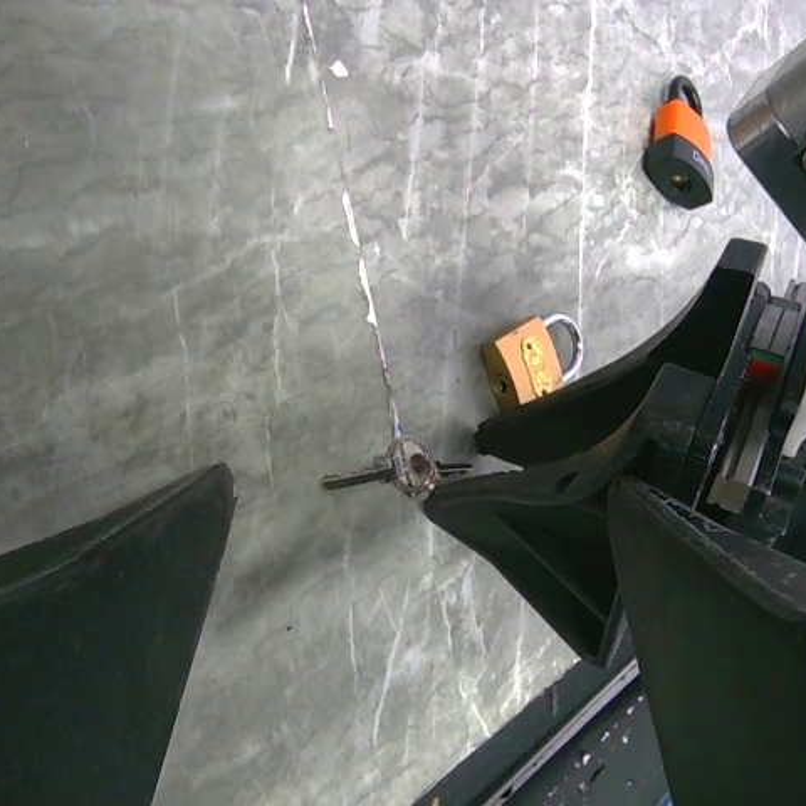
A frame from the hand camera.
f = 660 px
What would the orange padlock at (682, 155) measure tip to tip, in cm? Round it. Roughly 7 centimeters.
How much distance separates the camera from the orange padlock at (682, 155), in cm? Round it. Around 34 centimeters.
